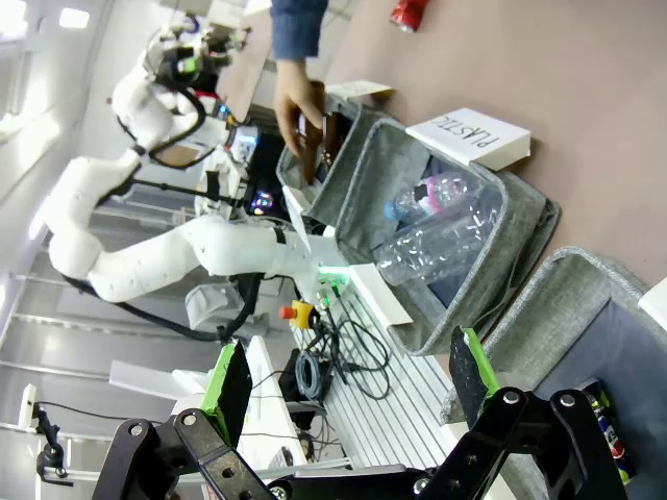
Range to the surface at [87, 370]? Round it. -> 2.7 metres.
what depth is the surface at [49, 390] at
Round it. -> 2.3 metres.
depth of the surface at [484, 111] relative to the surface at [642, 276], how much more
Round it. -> 0.2 metres.
